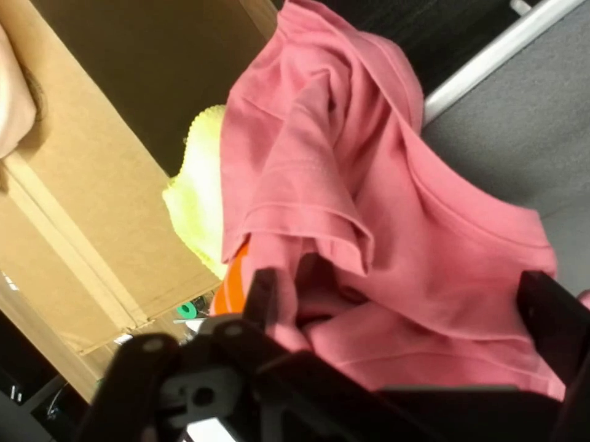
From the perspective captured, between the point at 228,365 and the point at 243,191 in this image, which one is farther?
the point at 243,191

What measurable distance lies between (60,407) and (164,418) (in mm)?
2880

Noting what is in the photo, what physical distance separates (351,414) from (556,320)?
8.6 cm

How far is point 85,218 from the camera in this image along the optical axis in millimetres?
444

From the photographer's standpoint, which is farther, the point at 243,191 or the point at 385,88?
the point at 243,191

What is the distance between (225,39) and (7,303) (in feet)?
3.817

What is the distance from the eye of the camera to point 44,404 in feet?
8.513

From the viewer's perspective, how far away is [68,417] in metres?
2.494

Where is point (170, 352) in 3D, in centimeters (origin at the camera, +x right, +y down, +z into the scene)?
(-2.9, 3.1, 10.6)

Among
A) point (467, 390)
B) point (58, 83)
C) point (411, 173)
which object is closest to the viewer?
point (467, 390)

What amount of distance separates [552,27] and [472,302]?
9.3 centimetres

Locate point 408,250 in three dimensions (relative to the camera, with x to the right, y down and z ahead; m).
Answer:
(0.039, 0.010, 0.155)

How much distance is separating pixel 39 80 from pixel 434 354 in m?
0.380

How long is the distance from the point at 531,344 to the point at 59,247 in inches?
18.84

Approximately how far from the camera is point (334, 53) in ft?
0.620

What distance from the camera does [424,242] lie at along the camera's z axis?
0.157m

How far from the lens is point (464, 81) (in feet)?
0.533

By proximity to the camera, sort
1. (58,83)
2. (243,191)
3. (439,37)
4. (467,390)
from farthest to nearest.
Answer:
1. (439,37)
2. (58,83)
3. (243,191)
4. (467,390)

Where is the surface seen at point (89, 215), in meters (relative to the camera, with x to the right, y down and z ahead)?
(-0.196, -0.006, 0.440)

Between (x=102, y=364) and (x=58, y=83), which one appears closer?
(x=58, y=83)

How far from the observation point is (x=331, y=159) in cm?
15.7

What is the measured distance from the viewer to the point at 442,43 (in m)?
1.166

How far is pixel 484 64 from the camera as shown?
15.7cm
